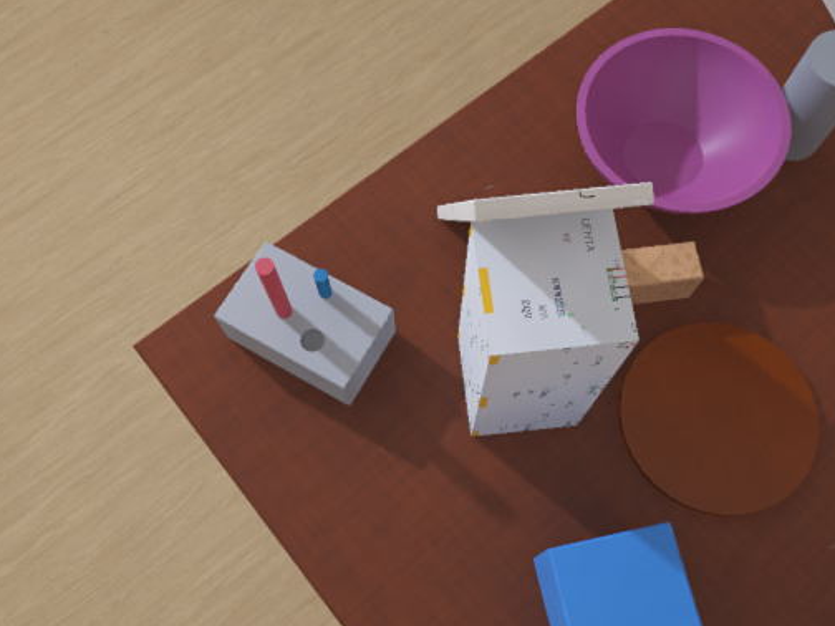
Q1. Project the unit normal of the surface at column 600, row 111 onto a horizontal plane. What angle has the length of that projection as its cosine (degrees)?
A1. 36

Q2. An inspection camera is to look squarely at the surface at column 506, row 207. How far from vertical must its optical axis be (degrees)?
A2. 27

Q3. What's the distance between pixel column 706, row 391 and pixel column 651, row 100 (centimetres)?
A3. 16.2

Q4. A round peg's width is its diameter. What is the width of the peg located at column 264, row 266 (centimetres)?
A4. 0.8

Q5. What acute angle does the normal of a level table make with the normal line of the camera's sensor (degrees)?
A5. 20

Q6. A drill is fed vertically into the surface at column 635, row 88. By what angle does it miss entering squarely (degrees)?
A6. 50

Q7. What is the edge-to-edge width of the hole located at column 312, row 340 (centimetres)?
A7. 1.1

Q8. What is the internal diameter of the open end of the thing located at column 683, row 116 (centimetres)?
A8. 9.7

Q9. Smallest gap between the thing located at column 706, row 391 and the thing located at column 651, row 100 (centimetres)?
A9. 5.5

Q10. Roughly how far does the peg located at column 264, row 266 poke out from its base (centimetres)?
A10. 5.3

